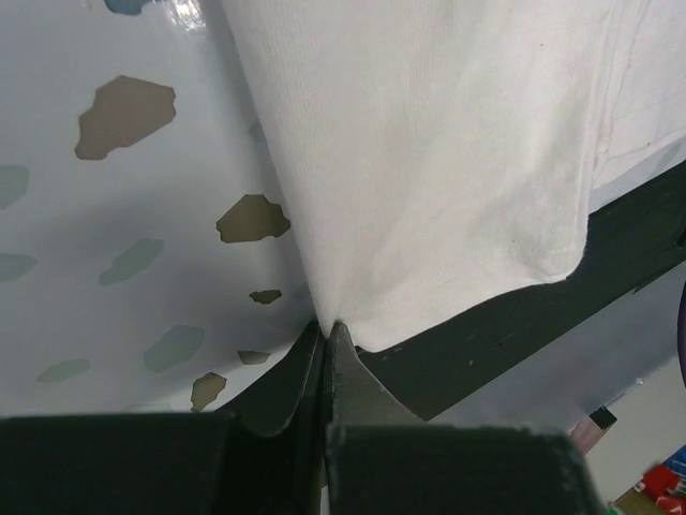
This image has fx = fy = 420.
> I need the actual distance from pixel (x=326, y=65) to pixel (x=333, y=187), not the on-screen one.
Roughly 0.030 m in a straight line.
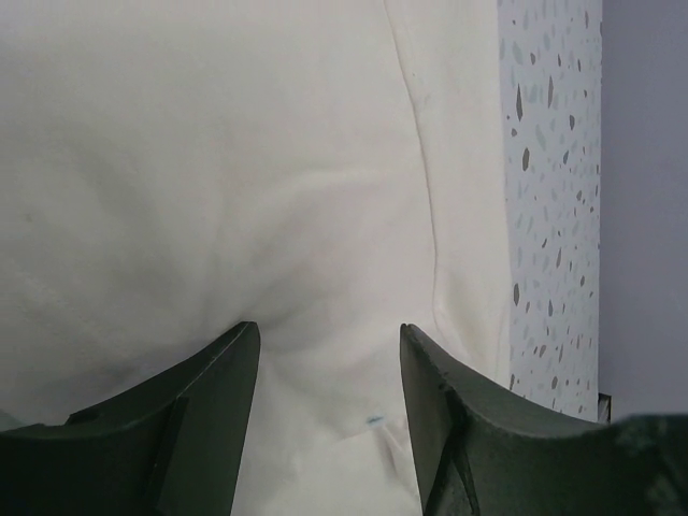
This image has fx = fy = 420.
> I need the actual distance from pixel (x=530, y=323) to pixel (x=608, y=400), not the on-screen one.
Roughly 0.475 m in a straight line.
